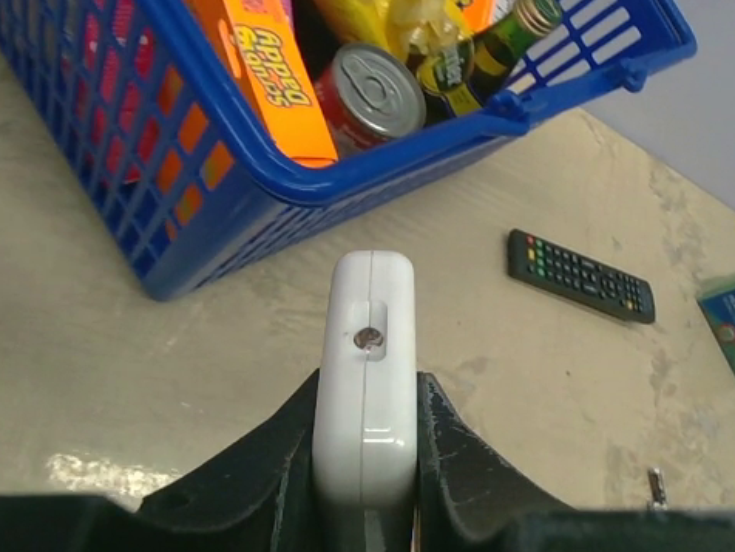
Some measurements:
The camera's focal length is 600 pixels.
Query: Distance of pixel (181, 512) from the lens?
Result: Roughly 7.0 cm.
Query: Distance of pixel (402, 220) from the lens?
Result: Roughly 48.4 cm.
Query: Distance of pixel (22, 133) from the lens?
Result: Roughly 35.0 cm.
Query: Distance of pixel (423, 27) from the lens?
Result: Roughly 40.6 cm.
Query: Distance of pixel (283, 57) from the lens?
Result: Roughly 28.9 cm.
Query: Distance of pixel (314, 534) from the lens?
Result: Roughly 10.3 cm.
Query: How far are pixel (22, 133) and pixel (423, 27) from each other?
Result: Roughly 25.4 cm.
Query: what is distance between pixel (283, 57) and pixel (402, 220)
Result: Roughly 21.5 cm.
